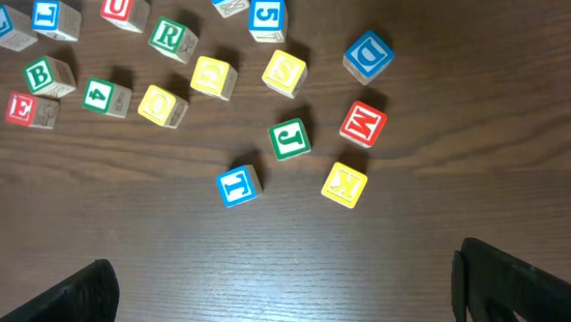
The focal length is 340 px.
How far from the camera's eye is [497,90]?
0.298 metres

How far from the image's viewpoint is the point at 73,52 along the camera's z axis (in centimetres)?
34.8

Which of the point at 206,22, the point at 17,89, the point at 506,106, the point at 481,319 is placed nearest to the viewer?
the point at 481,319

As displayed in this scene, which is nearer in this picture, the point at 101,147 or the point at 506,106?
the point at 506,106

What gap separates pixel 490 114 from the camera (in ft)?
0.979

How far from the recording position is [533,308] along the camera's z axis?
0.069m

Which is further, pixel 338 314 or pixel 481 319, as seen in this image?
pixel 338 314

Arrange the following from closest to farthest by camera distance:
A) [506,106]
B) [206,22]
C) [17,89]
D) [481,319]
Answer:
[481,319] → [506,106] → [206,22] → [17,89]

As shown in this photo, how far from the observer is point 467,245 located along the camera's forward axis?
0.302ft

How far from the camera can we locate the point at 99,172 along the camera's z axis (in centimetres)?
34.4

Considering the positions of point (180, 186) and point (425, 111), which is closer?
point (425, 111)

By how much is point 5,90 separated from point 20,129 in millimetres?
48

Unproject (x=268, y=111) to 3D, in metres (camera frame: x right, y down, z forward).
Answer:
(-0.017, -0.048, 0.322)

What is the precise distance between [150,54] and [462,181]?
32.4cm

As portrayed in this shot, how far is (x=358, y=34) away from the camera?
12.30 inches

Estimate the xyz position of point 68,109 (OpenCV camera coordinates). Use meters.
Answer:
(-0.232, -0.055, 0.349)

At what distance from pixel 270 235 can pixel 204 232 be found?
0.066m

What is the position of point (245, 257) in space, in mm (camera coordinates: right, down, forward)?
(-39, 93, 325)

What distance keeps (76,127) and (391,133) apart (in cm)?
32.2

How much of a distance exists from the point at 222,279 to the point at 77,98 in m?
0.243

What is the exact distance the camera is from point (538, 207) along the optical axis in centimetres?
29.3

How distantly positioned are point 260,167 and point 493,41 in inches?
9.38

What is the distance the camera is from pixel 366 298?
0.311 m
